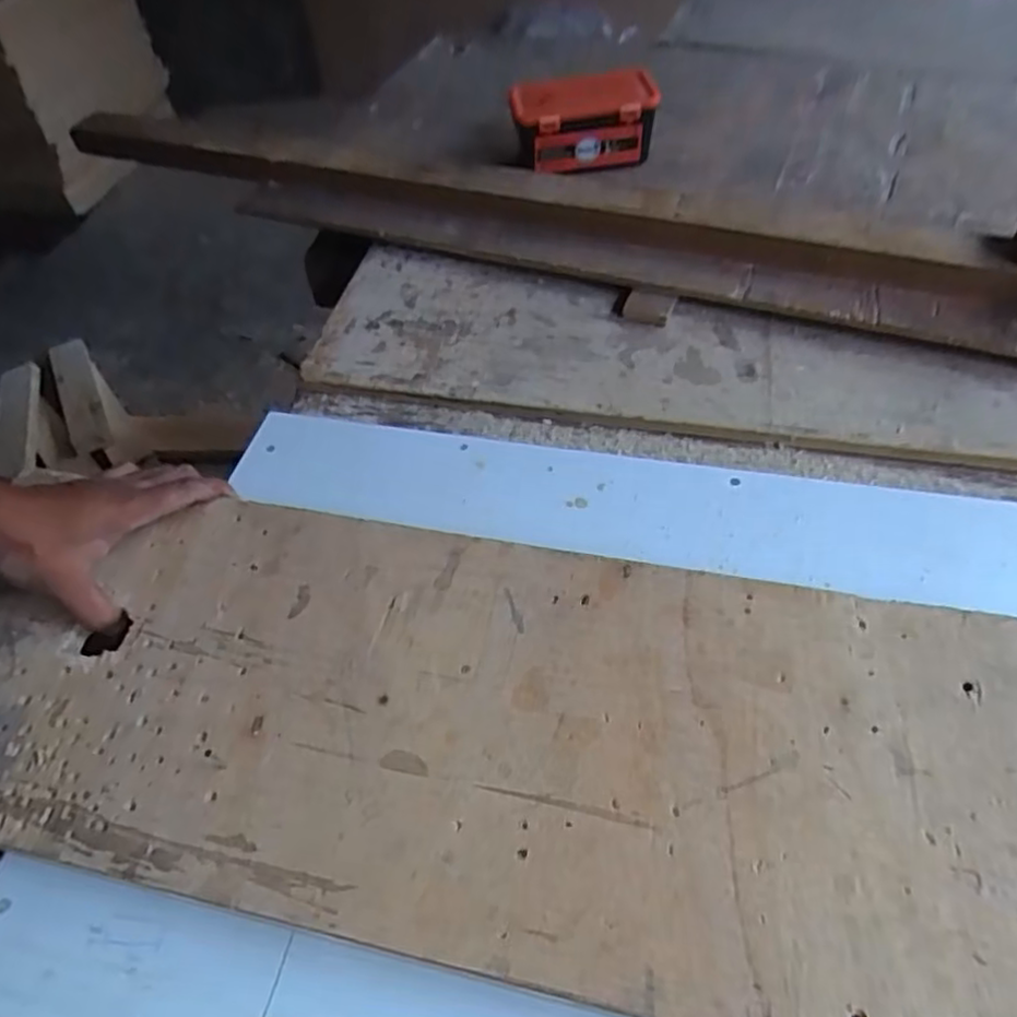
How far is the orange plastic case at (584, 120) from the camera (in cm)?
75.3
